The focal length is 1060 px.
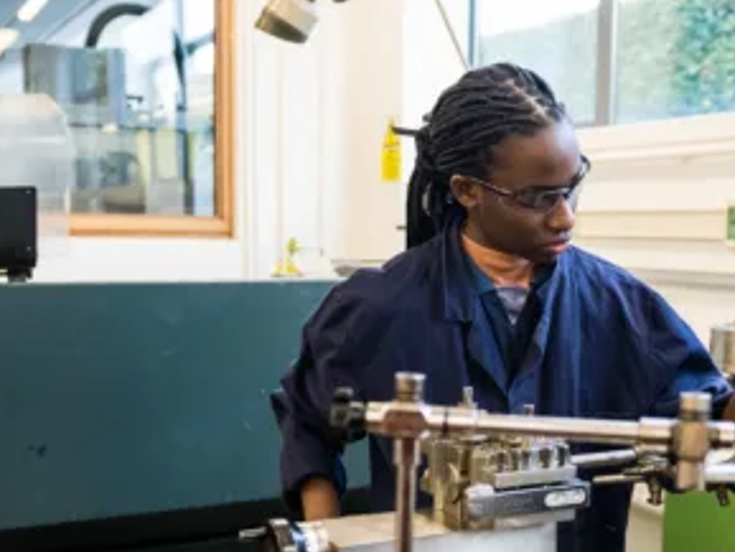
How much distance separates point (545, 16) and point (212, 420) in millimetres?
2215

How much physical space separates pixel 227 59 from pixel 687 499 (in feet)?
8.58

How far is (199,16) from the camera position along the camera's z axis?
161 inches

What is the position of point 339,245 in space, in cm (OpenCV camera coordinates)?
(-10, -11, 412)

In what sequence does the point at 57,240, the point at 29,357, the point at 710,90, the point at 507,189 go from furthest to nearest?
the point at 57,240 > the point at 710,90 > the point at 29,357 > the point at 507,189

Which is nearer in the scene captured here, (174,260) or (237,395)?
(237,395)

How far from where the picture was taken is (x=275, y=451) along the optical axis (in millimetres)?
2172

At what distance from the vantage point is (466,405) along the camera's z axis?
715mm

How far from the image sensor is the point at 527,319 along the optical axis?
4.65 feet

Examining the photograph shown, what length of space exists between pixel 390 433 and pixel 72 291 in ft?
4.80

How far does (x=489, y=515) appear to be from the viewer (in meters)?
0.83

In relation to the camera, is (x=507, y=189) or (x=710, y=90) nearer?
(x=507, y=189)

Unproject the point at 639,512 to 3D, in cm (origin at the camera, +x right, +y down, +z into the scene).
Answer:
(76, 66, 288)

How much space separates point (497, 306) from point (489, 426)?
784 millimetres

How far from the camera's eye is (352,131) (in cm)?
411

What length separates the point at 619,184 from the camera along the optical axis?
3023mm

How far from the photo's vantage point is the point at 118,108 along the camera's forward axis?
156 inches

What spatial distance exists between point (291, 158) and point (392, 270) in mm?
2572

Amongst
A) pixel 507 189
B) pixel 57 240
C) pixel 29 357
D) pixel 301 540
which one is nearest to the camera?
pixel 301 540

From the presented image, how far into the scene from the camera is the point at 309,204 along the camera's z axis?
407 cm

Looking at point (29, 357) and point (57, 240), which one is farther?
point (57, 240)

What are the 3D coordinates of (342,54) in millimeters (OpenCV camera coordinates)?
(-89, -833, 4115)

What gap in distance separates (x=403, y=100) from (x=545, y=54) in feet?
1.72
